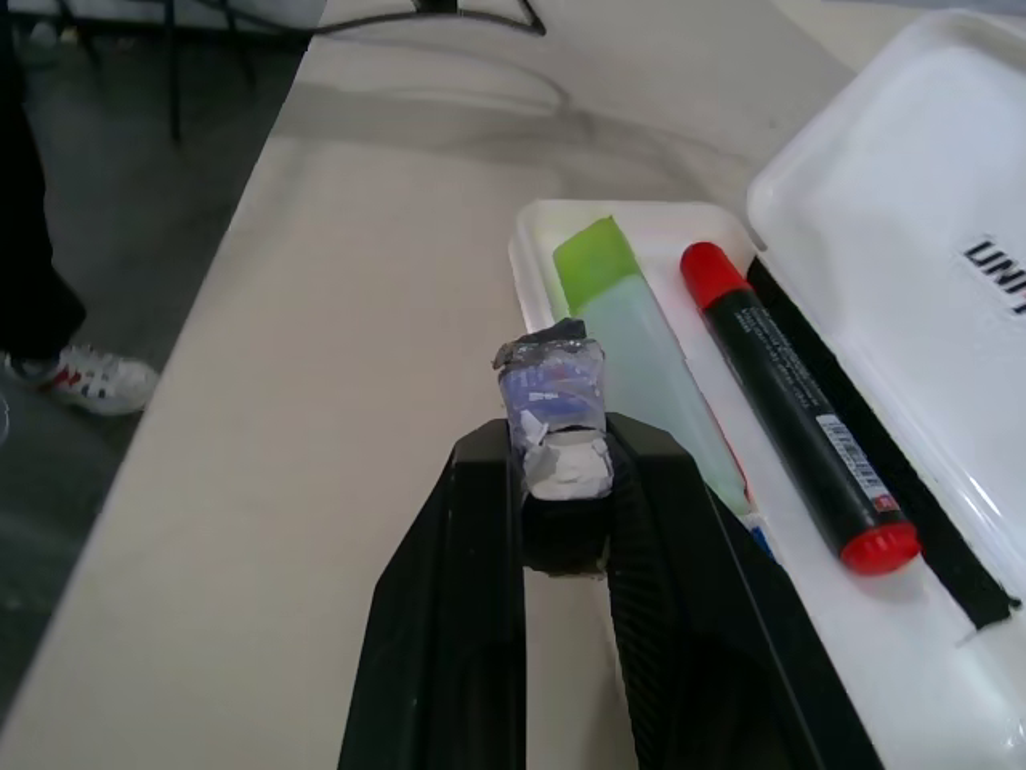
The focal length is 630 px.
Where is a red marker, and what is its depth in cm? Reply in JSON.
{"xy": [863, 525], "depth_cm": 15.5}
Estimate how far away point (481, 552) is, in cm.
6.6
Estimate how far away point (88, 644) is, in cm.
13.6
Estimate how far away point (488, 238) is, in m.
0.254
